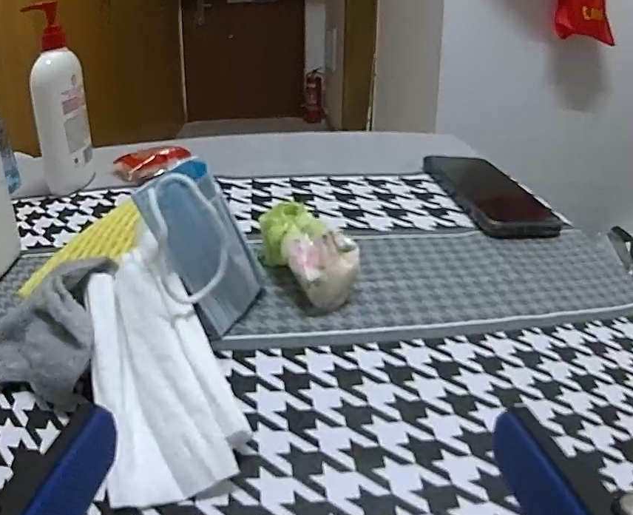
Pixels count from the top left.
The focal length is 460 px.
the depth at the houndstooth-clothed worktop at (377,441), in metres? 0.174 metres
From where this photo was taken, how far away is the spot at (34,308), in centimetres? 19.0 centimetres
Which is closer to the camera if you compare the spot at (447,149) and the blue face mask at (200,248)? The blue face mask at (200,248)
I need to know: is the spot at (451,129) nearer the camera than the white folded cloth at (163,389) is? No
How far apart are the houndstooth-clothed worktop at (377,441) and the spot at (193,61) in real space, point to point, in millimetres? 3950 millimetres
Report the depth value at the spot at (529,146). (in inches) 54.7 inches
